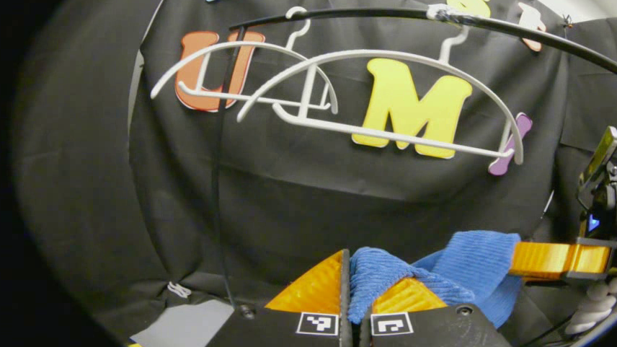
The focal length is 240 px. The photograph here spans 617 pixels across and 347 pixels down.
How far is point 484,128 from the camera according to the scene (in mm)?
562

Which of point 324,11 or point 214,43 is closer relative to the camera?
point 324,11

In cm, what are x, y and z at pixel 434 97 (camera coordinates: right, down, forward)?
(34.3, -23.7, 53.4)

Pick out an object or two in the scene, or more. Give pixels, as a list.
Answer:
- grey sheet (185, 327)
- dark rail (546, 40)

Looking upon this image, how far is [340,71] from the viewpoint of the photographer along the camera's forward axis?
56.3 centimetres

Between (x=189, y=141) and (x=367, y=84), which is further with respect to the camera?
(x=189, y=141)

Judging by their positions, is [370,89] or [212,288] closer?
[370,89]

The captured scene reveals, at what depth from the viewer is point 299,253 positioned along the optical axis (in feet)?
2.600

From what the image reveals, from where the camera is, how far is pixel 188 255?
90.0cm

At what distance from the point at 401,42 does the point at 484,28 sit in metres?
0.459

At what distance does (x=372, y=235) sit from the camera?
2.381ft

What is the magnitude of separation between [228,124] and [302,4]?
46.5 centimetres

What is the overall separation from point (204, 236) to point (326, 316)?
95.3 centimetres

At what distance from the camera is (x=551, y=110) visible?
45.2 cm

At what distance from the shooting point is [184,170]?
74.5 cm

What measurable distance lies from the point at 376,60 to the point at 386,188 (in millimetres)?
420

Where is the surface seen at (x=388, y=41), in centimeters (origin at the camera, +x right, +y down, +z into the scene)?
(21.1, -42.5, 52.4)

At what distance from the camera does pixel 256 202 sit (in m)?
0.729
